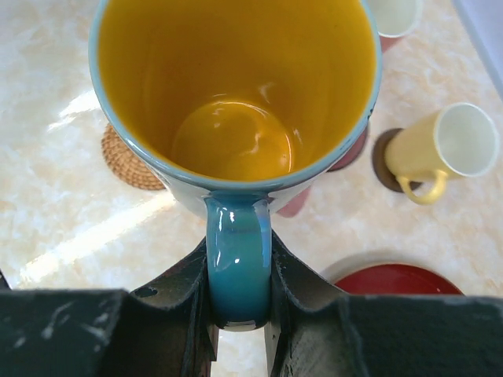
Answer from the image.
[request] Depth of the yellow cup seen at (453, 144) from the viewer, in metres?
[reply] Close to 0.369 m.
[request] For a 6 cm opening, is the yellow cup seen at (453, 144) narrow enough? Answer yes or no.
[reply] No.
